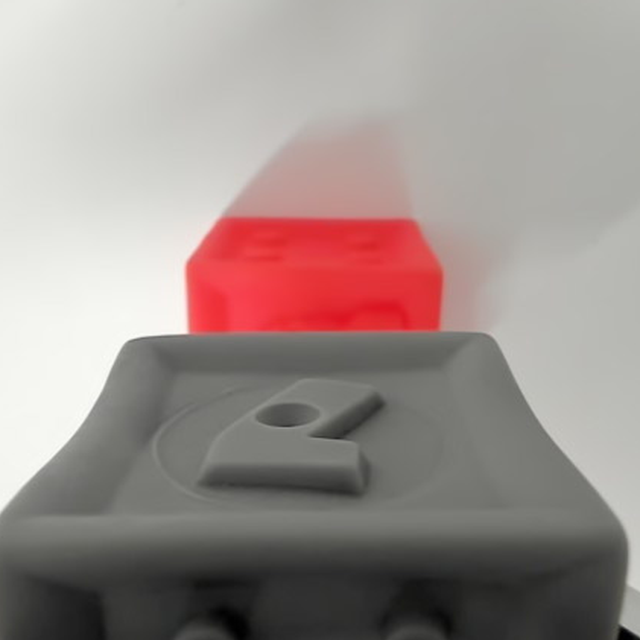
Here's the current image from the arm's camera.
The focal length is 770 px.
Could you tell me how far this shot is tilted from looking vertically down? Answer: 18°.
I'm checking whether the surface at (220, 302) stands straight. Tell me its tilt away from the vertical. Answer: 83°.
